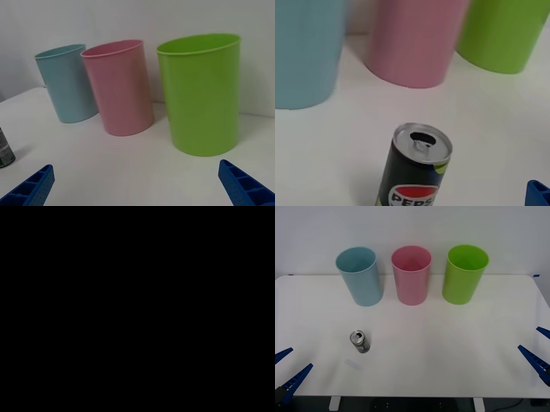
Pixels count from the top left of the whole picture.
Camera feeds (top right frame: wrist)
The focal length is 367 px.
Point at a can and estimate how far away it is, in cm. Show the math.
Location: (414, 183)
Edge pixels: (382, 175), (438, 190)
Size in pixels = sqrt((438 - 382)^2 + (190 - 175)^2) = 58 px
Real size ≈ 5.1 cm
Distance = focal length * real size / size in pixels = 367 * 5.1 / 58 = 32.3 cm
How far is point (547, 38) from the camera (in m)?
0.968
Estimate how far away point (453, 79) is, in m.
0.661
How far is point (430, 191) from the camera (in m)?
0.315
